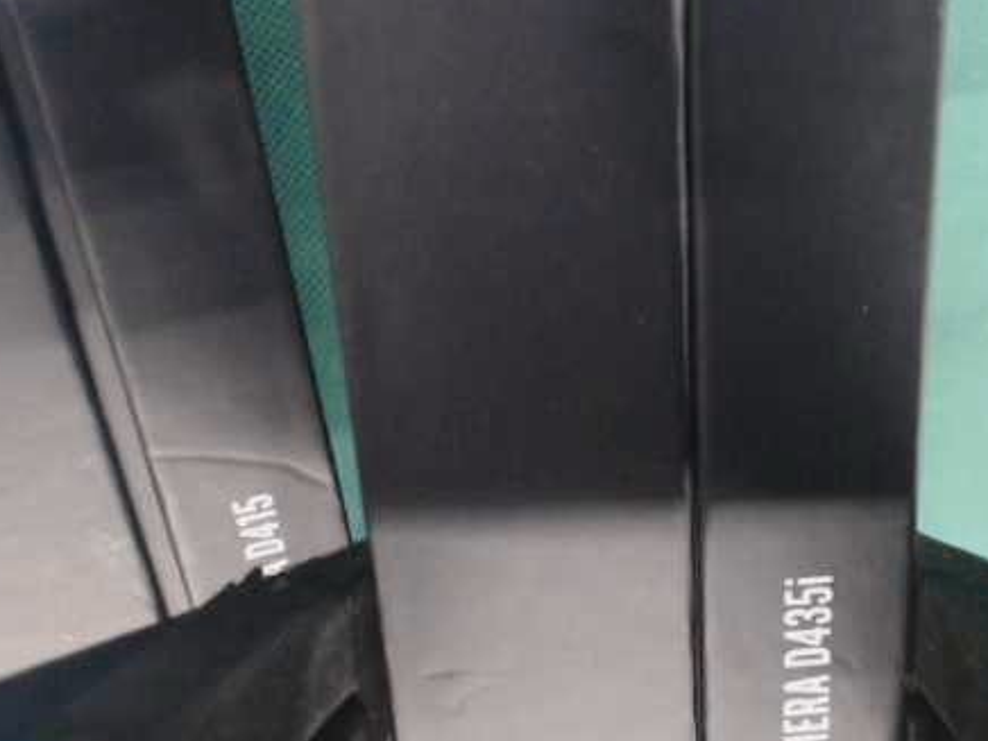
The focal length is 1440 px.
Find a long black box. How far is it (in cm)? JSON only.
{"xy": [125, 75], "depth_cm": 14.3}
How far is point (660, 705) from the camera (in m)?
0.15
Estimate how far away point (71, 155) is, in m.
0.14
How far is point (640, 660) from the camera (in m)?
0.14
